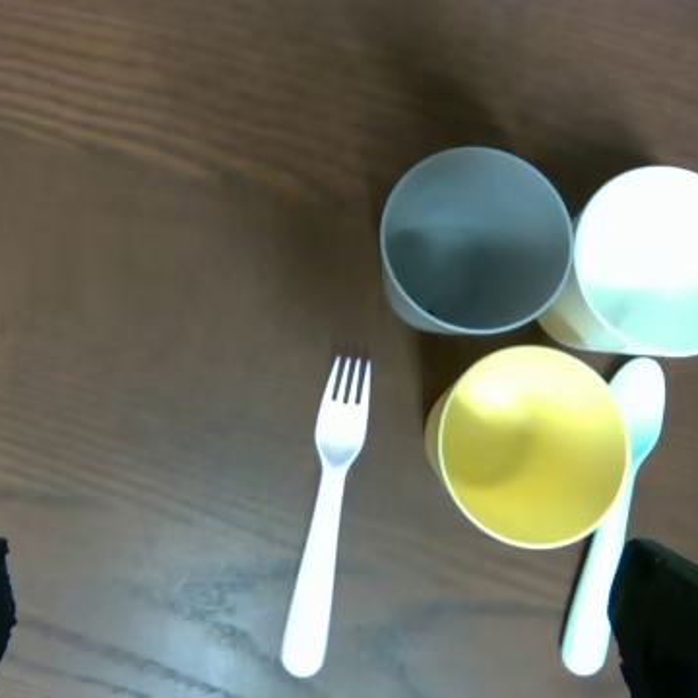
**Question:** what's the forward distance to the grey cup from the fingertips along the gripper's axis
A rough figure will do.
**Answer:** around 24 cm

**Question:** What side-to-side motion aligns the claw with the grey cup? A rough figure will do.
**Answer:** 9 cm right

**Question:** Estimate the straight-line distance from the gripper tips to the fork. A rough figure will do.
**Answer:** around 23 cm

